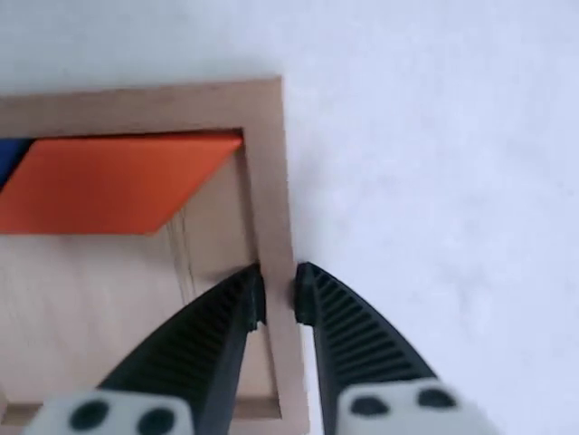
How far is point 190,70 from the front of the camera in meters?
0.099

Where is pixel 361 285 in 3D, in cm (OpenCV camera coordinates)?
(2.0, 2.1, 12.7)

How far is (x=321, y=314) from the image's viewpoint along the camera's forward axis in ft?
0.324

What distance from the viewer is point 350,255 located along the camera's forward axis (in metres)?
0.121

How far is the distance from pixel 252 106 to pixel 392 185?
42 mm

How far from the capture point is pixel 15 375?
156 millimetres

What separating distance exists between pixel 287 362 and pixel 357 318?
0.170ft

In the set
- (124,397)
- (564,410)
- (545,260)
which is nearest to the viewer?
(124,397)

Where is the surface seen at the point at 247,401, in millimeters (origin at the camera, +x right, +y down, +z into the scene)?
(-19, 70, 155)

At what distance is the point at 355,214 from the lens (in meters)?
0.115

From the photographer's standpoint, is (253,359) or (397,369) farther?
(253,359)

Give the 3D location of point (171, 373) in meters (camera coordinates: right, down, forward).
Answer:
(-0.025, 0.031, 0.081)

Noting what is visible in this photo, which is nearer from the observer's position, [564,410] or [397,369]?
[397,369]

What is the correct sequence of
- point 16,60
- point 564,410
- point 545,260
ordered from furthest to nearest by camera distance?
point 564,410 > point 545,260 > point 16,60

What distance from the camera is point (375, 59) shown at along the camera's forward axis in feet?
0.311

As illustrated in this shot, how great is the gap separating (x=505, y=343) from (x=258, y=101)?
111mm

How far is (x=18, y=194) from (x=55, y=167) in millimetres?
14

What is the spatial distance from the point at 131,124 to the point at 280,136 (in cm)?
3.6

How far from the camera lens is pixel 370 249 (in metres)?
0.120

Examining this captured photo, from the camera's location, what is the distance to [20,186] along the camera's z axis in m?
0.103

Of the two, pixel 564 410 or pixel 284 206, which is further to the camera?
pixel 564 410

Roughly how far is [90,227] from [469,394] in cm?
13.6

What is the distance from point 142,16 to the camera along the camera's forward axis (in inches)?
3.63
